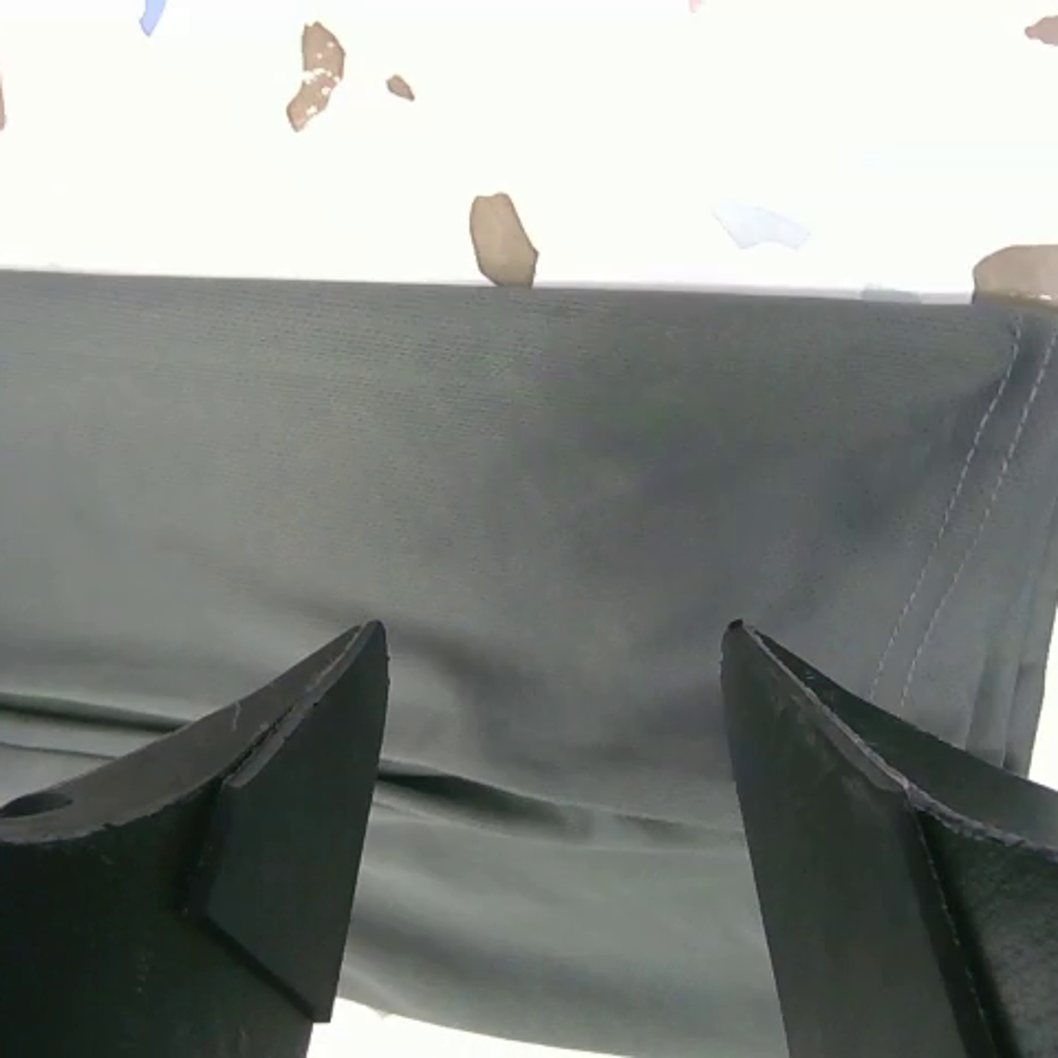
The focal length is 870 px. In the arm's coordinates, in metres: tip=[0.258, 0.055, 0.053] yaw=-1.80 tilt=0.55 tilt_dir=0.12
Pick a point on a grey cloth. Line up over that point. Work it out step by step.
Grey cloth: pixel (124, 494)
Going straight down, the gripper lands at: (596, 550)
Offset right in the image ≈ -0.116 m
Offset up in the image ≈ 0.007 m
Image right, in the arm's axes = (cos(yaw), sin(yaw)) = (cos(-1.80), sin(-1.80)) = (-0.227, -0.974)
Image up, in the arm's axes = (-sin(yaw), cos(yaw)) = (0.974, -0.227)
Move = offset right × image right + offset up × image up = -0.116 × (-0.227, -0.974) + 0.007 × (0.974, -0.227) = (0.033, 0.111) m
New position = tip + move = (0.258, 0.055) + (0.033, 0.111) = (0.291, 0.166) m
Length of the move = √(0.033² + 0.111²) = 0.116 m
Lined up already (within 0.02 m)? 0.116 ≥ 0.02, so no
